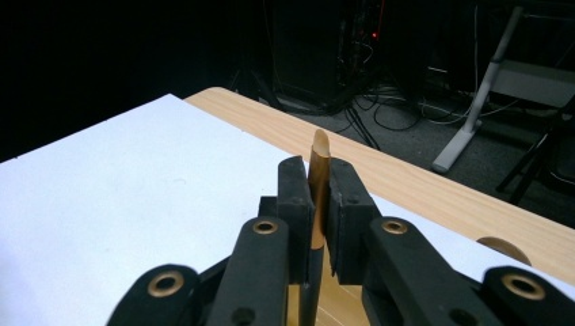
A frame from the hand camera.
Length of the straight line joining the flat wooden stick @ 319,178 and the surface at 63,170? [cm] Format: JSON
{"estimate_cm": 42.6}
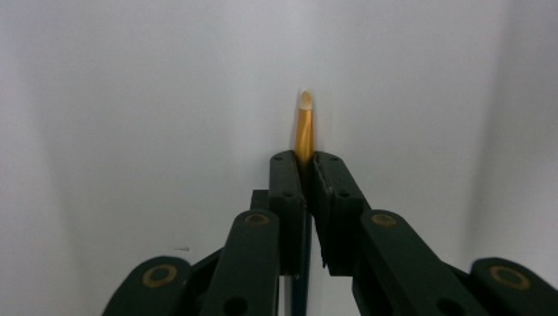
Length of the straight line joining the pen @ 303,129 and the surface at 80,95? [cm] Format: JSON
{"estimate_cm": 7.7}
